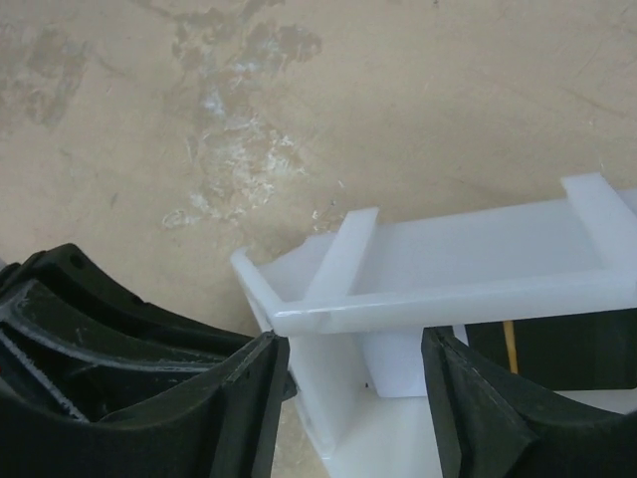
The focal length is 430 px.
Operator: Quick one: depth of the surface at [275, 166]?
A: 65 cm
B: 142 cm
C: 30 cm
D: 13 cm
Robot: C: 30 cm
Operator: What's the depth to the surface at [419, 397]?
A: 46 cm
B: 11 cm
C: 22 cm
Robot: C: 22 cm
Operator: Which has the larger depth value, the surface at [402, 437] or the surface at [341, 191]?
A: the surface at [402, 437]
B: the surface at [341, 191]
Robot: B: the surface at [341, 191]
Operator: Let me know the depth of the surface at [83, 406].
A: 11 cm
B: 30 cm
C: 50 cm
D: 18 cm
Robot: D: 18 cm
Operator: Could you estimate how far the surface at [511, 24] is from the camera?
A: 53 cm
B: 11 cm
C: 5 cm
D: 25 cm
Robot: D: 25 cm
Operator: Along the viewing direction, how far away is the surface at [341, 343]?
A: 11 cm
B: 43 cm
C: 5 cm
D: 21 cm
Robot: D: 21 cm
